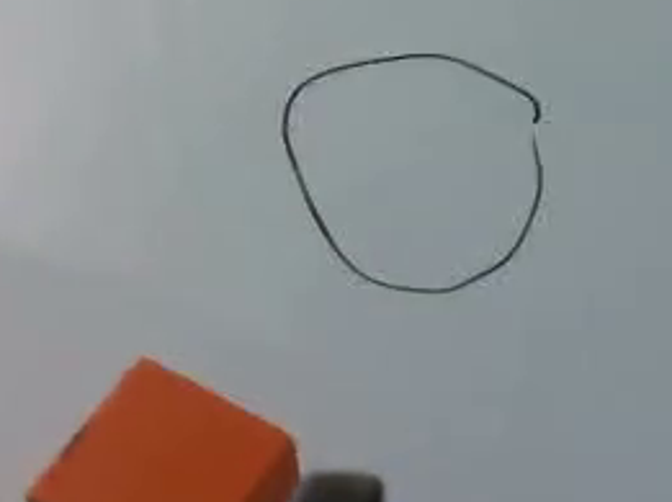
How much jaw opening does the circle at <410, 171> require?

84 mm

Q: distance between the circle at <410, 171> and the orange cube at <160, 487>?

168 mm

